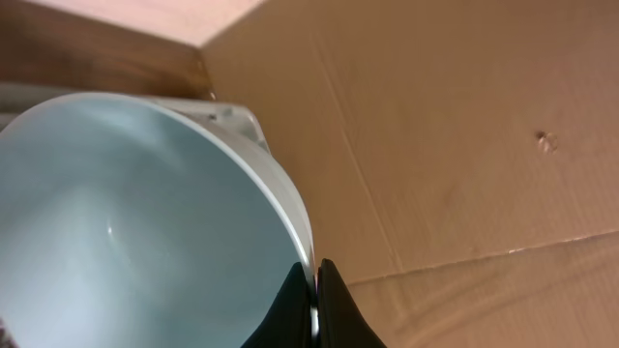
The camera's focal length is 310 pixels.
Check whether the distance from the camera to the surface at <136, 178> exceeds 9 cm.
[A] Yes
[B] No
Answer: [A]
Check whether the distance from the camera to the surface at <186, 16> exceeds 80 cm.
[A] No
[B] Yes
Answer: [A]
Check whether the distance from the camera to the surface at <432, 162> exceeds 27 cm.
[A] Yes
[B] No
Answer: [A]
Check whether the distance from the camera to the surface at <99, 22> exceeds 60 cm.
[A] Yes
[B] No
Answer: [B]
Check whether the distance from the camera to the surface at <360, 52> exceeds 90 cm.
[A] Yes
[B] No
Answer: [B]
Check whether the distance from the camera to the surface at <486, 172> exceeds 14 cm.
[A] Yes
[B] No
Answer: [A]
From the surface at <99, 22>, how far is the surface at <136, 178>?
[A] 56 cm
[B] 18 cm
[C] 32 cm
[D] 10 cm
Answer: [C]
